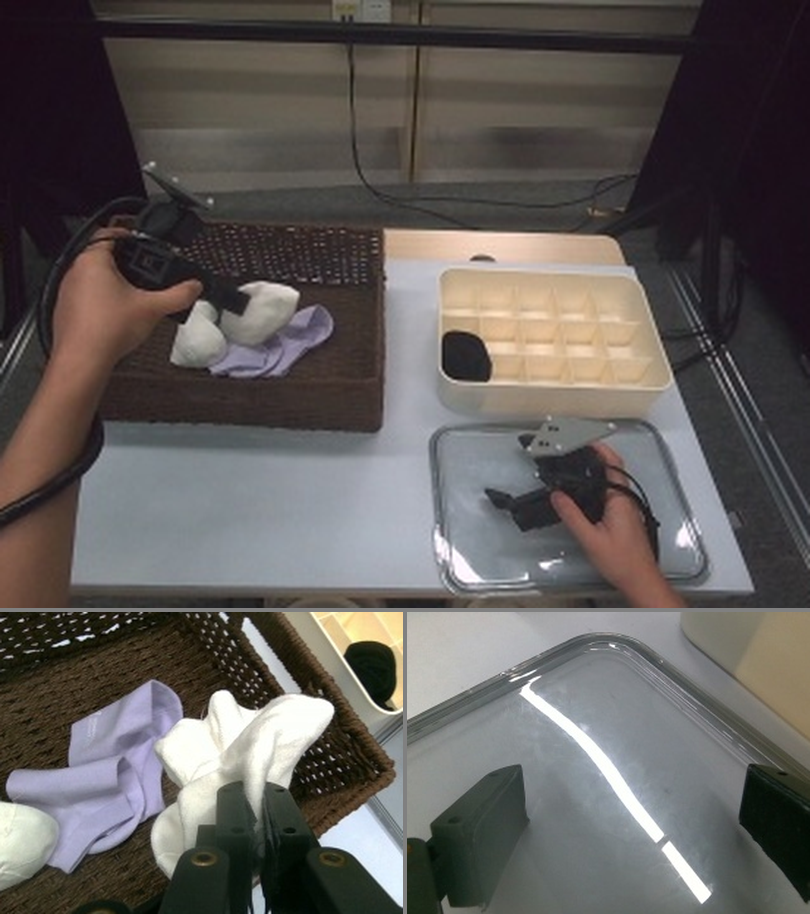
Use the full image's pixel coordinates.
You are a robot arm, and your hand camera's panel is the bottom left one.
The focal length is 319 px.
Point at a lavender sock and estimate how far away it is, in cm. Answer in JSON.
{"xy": [107, 775], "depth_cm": 24.3}
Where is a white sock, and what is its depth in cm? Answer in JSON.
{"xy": [239, 752], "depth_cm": 12.3}
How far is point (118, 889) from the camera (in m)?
0.263
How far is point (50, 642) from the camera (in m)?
0.288
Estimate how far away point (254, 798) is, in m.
0.104
